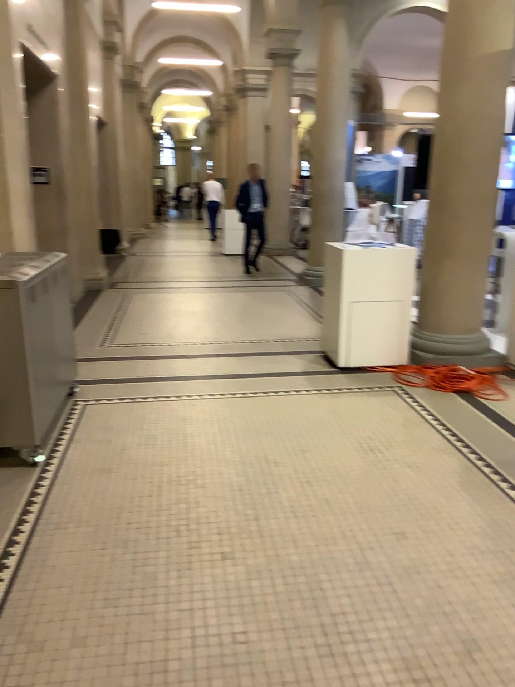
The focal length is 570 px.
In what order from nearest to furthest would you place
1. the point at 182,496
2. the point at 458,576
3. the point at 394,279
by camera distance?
1. the point at 458,576
2. the point at 182,496
3. the point at 394,279

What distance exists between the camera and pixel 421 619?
6.51 feet

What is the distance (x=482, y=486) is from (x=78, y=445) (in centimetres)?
221

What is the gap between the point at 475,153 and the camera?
4.37m

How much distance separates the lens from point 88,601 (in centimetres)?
205

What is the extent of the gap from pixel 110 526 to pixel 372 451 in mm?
1516

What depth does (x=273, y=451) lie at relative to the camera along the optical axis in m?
3.25

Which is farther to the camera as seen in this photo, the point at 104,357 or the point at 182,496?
the point at 104,357

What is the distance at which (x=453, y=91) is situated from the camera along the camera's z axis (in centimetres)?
434

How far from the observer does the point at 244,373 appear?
4590 millimetres

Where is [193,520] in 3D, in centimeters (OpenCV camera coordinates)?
(-28, 83, 256)

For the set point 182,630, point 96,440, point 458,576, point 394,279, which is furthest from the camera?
point 394,279

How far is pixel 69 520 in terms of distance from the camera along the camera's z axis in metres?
2.55

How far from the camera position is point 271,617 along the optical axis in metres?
1.99

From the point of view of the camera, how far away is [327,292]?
4887 mm

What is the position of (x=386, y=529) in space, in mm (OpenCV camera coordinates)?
(572, 848, 2510)

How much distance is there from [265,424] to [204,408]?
0.49 metres

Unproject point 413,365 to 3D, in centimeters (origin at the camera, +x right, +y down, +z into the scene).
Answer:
(131, 24, 477)

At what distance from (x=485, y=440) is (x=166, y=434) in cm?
191

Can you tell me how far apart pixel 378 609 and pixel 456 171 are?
11.4ft

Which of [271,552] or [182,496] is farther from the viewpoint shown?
[182,496]

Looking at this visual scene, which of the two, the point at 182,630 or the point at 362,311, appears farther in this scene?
the point at 362,311

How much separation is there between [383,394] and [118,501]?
2.16 meters
